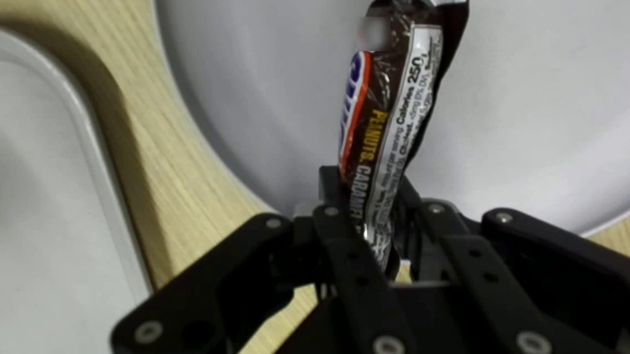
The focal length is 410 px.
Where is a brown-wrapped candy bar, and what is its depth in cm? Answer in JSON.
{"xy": [396, 75], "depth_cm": 12.0}
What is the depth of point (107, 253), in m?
0.245
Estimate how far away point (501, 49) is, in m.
0.185
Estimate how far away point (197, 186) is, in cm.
22.8
